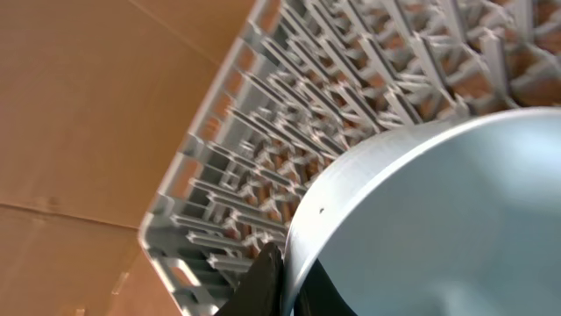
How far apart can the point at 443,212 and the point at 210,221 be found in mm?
345

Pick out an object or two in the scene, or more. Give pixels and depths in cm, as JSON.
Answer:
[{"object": "grey dishwasher rack", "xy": [262, 158], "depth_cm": 41.6}, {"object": "light blue bowl", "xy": [438, 211], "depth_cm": 13.0}]

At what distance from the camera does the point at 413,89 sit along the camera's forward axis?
304 millimetres

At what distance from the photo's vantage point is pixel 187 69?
0.555 m

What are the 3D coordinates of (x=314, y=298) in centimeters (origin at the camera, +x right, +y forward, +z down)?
(0.7, 6.0, 3.0)

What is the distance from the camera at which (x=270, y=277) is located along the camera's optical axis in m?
0.070

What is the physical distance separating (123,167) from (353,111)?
435mm

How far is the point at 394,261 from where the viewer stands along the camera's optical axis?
133 mm

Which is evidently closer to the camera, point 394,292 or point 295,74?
point 394,292

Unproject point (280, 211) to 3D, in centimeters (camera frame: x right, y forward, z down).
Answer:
(-0.2, 36.1, 6.8)

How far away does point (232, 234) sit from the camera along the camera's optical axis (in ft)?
1.345

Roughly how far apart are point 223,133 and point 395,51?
0.261m

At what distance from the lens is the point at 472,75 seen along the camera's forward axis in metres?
0.275

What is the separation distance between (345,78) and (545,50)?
19.6 cm

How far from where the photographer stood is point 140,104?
0.520 meters

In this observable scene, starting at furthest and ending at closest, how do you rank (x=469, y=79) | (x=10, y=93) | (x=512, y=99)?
(x=10, y=93) → (x=469, y=79) → (x=512, y=99)

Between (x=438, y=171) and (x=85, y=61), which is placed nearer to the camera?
(x=438, y=171)

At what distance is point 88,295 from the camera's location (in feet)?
1.847
